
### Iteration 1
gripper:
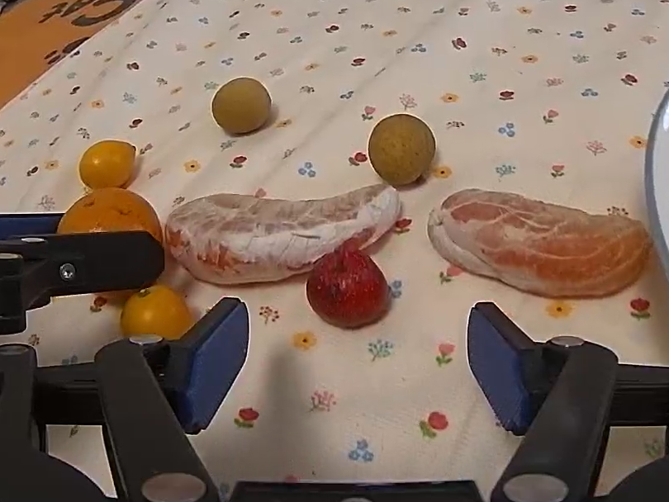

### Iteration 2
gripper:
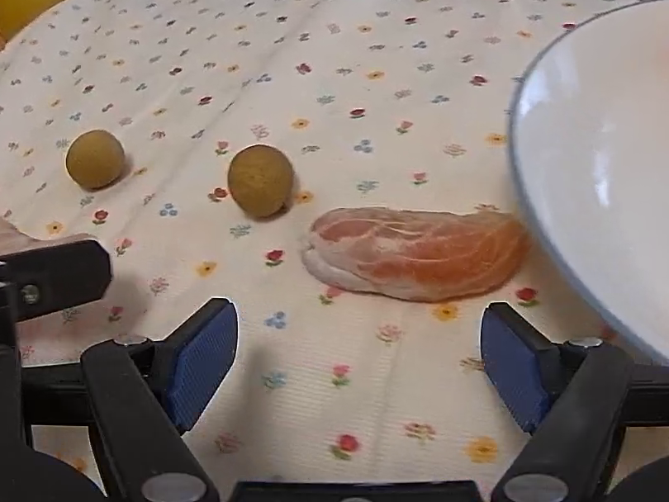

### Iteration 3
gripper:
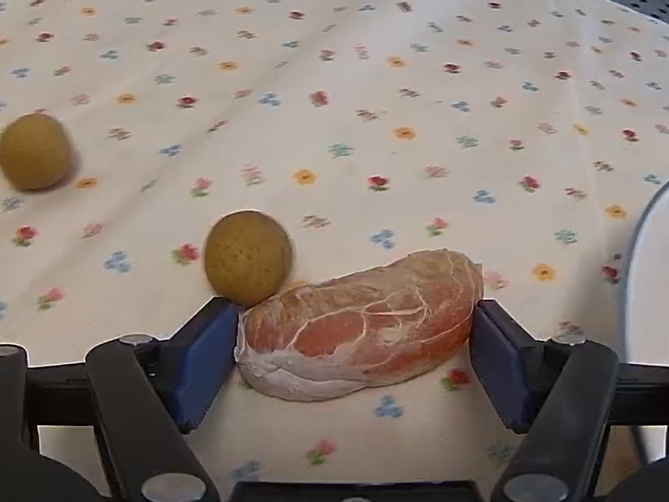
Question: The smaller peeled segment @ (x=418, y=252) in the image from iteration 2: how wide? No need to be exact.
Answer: 0.03 m

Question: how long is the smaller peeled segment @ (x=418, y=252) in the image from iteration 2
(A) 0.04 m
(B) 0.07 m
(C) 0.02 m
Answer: (B) 0.07 m

